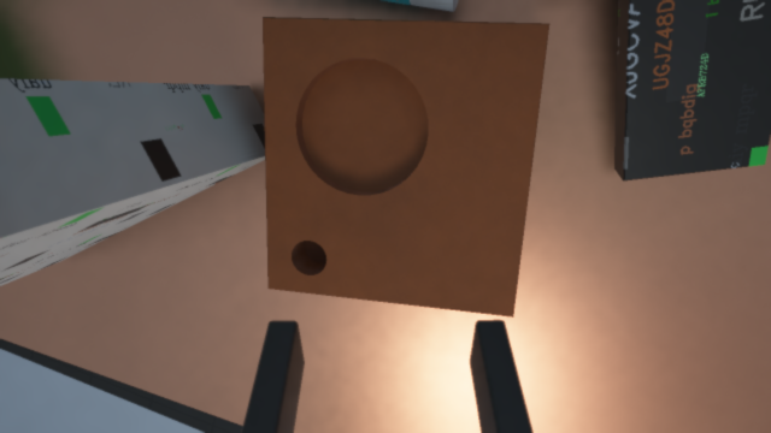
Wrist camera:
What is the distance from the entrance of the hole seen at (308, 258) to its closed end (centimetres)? ~1.5 cm.
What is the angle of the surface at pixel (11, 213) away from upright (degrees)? ~0 deg.
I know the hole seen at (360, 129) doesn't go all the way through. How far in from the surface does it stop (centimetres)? ~0.7 cm.
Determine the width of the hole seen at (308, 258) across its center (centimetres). ~1.5 cm.
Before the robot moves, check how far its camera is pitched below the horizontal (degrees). ~72 deg.
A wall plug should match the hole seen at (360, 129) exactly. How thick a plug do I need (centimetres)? ~5.0 cm.
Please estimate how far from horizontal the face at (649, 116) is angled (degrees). ~15 deg.
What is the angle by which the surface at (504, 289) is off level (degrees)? ~0 deg.
